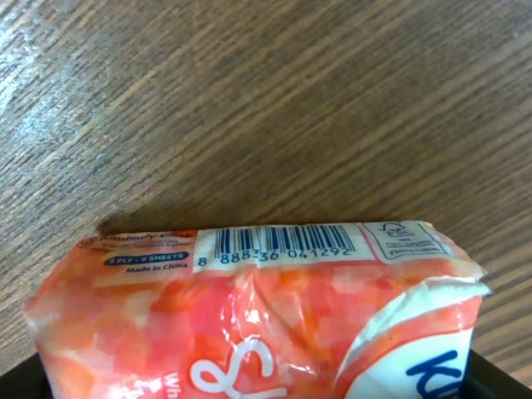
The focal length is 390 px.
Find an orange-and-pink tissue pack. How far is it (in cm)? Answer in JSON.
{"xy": [262, 314], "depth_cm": 6.2}
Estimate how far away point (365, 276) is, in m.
0.065
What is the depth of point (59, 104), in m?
0.073
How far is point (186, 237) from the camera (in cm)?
8.0
